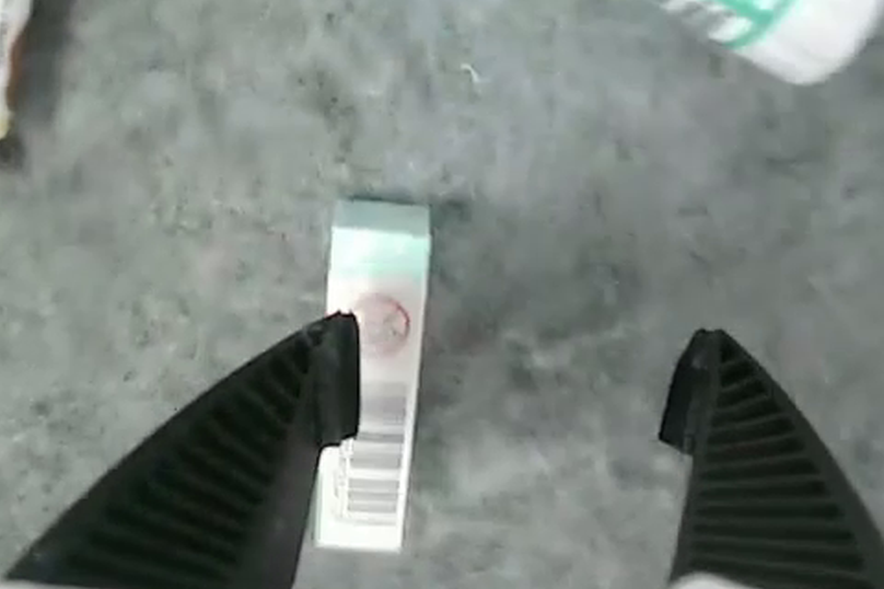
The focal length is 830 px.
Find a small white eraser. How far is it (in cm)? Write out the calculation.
Position in the image: (376, 370)
Edge pixels: (356, 551), (384, 202)
Span in the image = √((384 - 356)² + (551 - 202)²) = 350 px
Real span ≈ 6.3 cm
Distance = focal length × real span / span in the image = 830 × 6.3 / 350 = 14.9 cm
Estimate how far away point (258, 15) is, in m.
0.135
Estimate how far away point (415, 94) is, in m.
0.140
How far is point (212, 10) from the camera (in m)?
0.134
